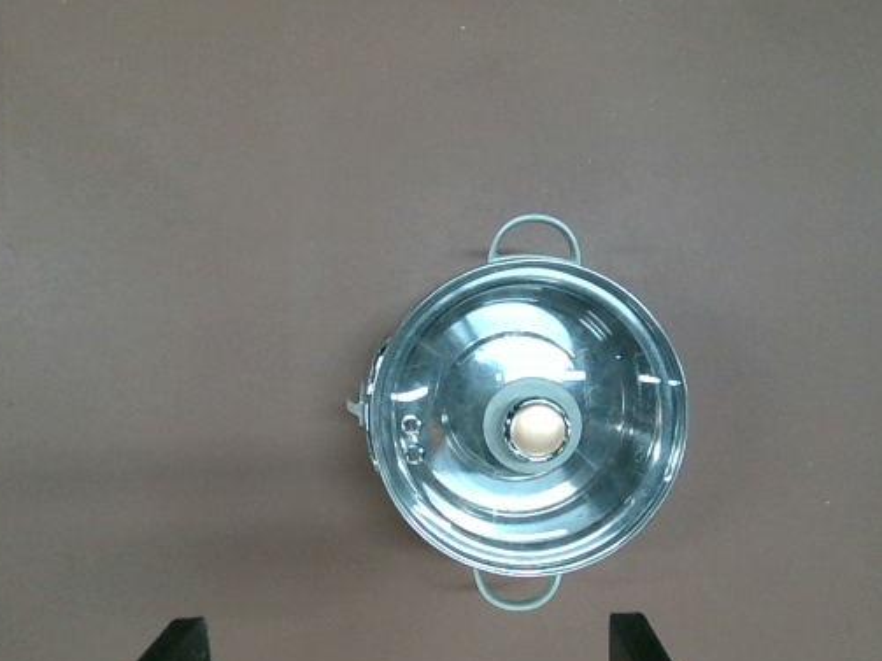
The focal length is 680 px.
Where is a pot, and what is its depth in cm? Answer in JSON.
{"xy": [523, 404], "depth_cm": 47.7}
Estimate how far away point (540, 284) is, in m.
0.54
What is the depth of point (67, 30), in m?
0.62
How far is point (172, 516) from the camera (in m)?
0.65
